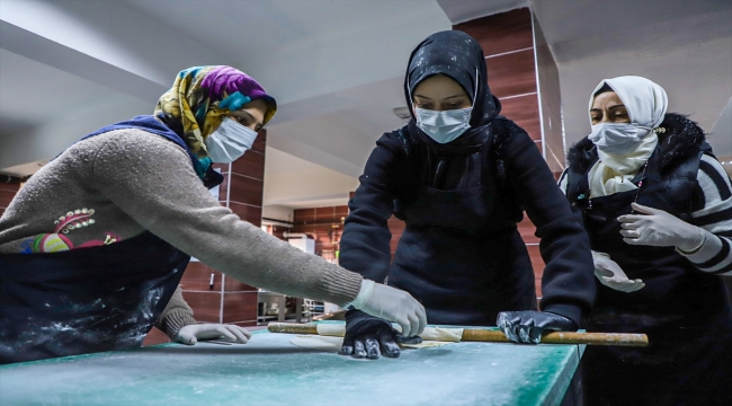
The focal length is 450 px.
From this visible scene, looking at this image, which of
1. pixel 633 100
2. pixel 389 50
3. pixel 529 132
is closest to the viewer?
pixel 633 100

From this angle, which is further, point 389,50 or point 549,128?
point 389,50

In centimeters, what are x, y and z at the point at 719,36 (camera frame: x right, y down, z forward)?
(284, -134, 358)

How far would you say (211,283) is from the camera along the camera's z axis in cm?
482

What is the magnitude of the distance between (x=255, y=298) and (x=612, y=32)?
171 inches

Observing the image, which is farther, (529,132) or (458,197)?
(529,132)

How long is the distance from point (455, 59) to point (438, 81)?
0.24ft

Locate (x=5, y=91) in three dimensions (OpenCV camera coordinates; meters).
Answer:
(-4.16, -1.28, 5.14)

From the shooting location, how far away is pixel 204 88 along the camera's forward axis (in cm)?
119

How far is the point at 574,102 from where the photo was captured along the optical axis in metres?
4.89

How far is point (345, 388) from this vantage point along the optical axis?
2.00ft

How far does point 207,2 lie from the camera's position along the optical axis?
139 inches

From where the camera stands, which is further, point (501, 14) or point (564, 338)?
point (501, 14)

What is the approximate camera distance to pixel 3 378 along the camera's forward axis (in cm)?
66

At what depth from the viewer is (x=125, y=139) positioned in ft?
2.85

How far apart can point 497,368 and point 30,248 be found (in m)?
0.92

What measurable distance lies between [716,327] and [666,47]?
10.8 ft

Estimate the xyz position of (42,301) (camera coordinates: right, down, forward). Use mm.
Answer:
(-660, 201, 908)

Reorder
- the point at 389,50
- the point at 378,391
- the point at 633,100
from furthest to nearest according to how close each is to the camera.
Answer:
1. the point at 389,50
2. the point at 633,100
3. the point at 378,391

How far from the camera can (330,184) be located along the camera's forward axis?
377 inches

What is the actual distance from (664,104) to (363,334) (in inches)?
56.9

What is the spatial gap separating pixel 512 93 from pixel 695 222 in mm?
1719

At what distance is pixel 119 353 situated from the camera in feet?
3.00
